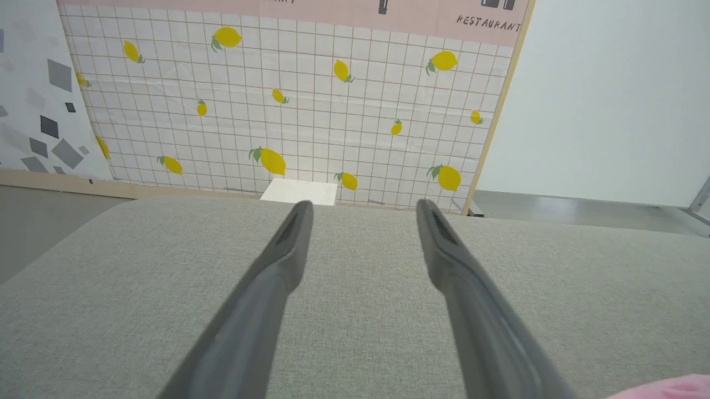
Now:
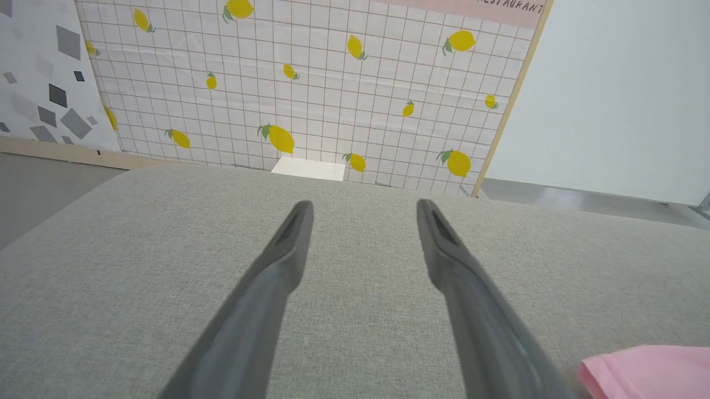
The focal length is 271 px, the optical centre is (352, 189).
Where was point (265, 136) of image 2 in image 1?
[256, 159]
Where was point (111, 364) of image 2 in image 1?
out of view
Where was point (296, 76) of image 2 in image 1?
[285, 100]
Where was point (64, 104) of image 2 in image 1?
[56, 135]
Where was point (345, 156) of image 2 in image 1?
[336, 175]
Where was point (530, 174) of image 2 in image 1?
[520, 185]
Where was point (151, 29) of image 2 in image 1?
[141, 59]
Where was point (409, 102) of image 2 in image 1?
[397, 121]
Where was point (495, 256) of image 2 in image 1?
hidden
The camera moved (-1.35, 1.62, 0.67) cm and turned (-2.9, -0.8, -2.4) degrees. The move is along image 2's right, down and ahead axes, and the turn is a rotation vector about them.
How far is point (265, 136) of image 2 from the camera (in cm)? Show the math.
Match in image 1: (256, 159)
Lens distortion: small
With the camera's turn undone = (256, 159) rotated by (2.9, 0.8, 2.4) degrees = (261, 141)
Shift in y = 141 - 136 = 5 px, too small to triangulate
Estimated depth: about 87.3 cm
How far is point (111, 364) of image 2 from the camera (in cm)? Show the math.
Match in image 1: out of view, so can't triangulate
Estimated depth: about 16.1 cm
